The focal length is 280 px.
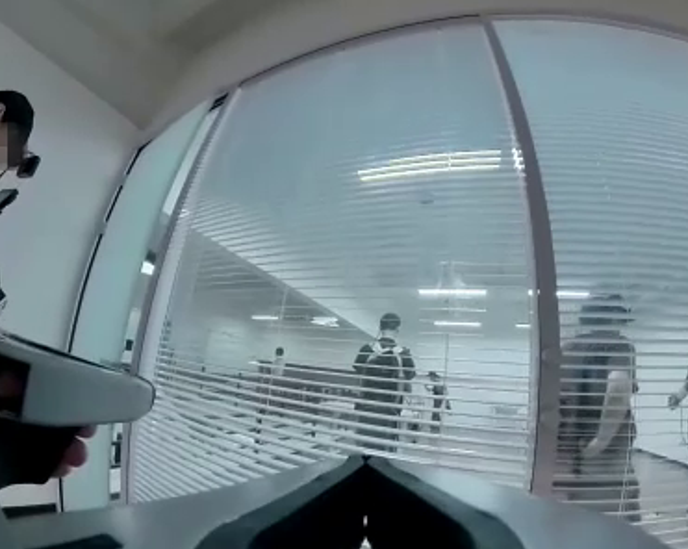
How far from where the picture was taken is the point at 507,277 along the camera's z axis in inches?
17.27

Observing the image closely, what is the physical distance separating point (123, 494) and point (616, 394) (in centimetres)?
125.6

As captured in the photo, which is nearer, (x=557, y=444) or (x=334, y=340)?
(x=557, y=444)

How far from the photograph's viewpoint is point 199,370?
648 mm

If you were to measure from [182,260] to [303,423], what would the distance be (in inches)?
25.85

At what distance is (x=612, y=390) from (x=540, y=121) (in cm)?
57.2

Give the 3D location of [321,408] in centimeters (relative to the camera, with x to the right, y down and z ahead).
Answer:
(-4.4, 24.9, 48.3)

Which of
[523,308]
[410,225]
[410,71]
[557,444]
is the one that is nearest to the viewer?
[557,444]

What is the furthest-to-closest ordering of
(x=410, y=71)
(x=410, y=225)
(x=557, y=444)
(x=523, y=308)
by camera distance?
(x=410, y=71) > (x=410, y=225) > (x=523, y=308) > (x=557, y=444)

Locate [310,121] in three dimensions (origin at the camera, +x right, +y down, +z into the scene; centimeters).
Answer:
(-10.7, -48.3, 84.6)

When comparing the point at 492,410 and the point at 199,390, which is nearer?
the point at 492,410

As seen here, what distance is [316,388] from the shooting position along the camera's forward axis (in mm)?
504

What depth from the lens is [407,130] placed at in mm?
669

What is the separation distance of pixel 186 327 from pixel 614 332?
0.96m

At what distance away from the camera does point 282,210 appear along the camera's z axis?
727 millimetres

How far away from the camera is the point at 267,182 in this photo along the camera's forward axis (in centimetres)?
80.3

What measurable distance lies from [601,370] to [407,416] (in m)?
0.33

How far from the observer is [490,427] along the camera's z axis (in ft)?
1.17

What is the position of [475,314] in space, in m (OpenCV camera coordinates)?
(0.222, 0.064, 0.439)

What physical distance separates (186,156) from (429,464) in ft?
4.55

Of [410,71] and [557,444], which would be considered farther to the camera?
[410,71]

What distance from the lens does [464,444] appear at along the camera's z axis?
1.184 feet

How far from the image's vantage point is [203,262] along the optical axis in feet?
2.60
